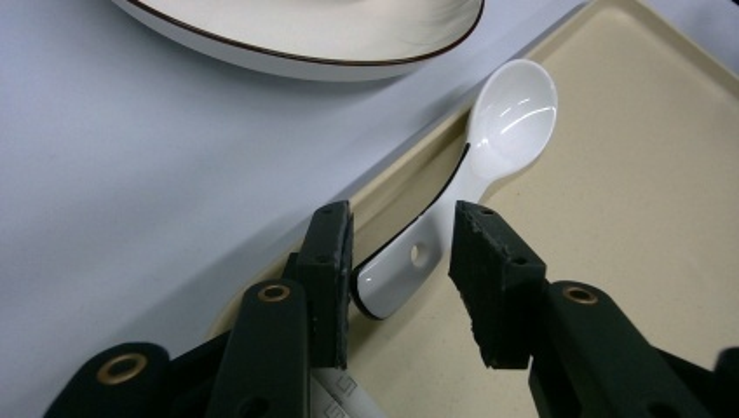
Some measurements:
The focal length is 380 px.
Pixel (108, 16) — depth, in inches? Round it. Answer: about 6 inches
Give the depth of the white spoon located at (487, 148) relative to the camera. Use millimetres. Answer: about 156 millimetres
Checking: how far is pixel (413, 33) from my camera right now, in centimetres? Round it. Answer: about 18 centimetres
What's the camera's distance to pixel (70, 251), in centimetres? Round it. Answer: about 11 centimetres
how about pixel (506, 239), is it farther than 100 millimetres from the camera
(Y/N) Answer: N
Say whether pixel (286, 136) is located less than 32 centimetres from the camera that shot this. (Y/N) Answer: Y
